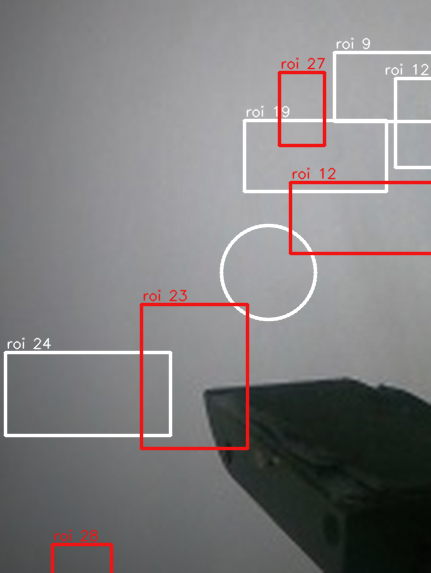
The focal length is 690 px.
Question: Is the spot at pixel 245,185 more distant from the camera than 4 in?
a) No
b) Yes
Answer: b

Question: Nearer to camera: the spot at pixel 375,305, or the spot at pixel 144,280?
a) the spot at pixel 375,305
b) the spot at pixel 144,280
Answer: a

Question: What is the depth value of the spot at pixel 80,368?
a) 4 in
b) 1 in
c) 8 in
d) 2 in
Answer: c

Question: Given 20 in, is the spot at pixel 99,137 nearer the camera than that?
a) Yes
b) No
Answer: a

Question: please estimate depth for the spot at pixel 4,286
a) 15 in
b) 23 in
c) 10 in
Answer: c

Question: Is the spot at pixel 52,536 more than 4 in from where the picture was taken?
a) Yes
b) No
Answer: a

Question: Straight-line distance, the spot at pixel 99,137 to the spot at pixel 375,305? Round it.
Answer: 4 in

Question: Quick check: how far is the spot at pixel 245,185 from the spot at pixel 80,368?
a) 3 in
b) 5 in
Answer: a

